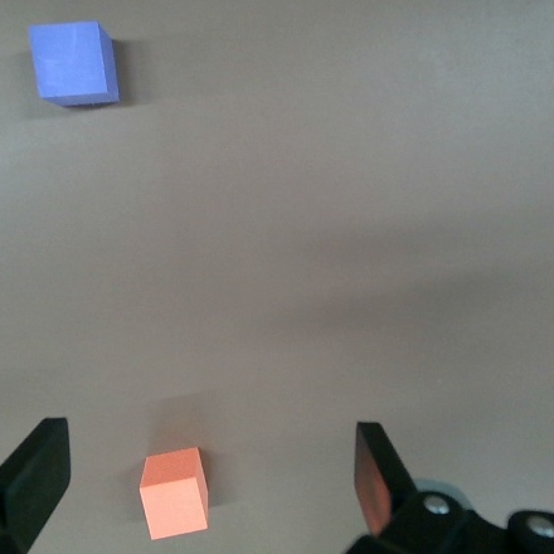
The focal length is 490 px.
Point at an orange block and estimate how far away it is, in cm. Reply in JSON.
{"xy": [175, 494], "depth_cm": 50.8}
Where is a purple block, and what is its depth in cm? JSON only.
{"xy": [72, 63], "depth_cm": 42.2}
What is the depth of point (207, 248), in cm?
51.9
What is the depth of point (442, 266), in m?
0.55
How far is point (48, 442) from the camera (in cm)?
13.4
